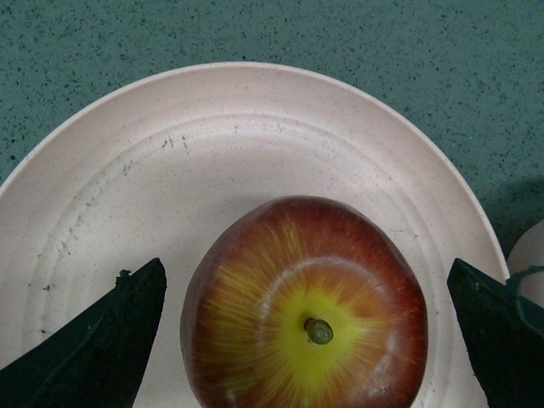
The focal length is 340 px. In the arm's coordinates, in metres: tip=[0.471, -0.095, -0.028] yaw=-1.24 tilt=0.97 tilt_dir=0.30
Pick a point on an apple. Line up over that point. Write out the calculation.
Apple: pixel (304, 312)
Spot straight below the gripper: (305, 270)
Error right in the picture ≈ -0.001 m
Error up in the picture ≈ -0.013 m
Picture right, in the arm's axes = (cos(yaw), sin(yaw)) = (cos(-1.24), sin(-1.24)) = (0.325, -0.946)
Picture up, in the arm's axes = (-sin(yaw), cos(yaw)) = (0.946, 0.325)
Move = error right × picture right + error up × picture up = -0.001 × (0.325, -0.946) + (-0.013) × (0.946, 0.325) = (-0.013, -0.003) m
Target = tip + move = (0.471, -0.095) + (-0.013, -0.003) = (0.458, -0.098) m
Length of the move = √((-0.013)² + (-0.003)²) = 0.013 m
Already lined up (within 0.02 m)? 0.013 < 0.02, so yes
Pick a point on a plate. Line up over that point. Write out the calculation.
Plate: pixel (142, 178)
Spot straight below the gripper: (305, 270)
Error right in the picture ≈ -0.070 m
Error up in the picture ≈ 0.056 m
Picture right, in the arm's axes = (cos(yaw), sin(yaw)) = (cos(-1.24), sin(-1.24)) = (0.325, -0.946)
Picture up, in the arm's axes = (-sin(yaw), cos(yaw)) = (0.946, 0.325)
Move = error right × picture right + error up × picture up = -0.070 × (0.325, -0.946) + 0.056 × (0.946, 0.325) = (0.030, 0.084) m
Target = tip + move = (0.471, -0.095) + (0.030, 0.084) = (0.501, -0.011) m
Length of the move = √(0.030² + 0.084²) = 0.089 m
Already lined up (within 0.02 m)? 0.089 ≥ 0.02, so no
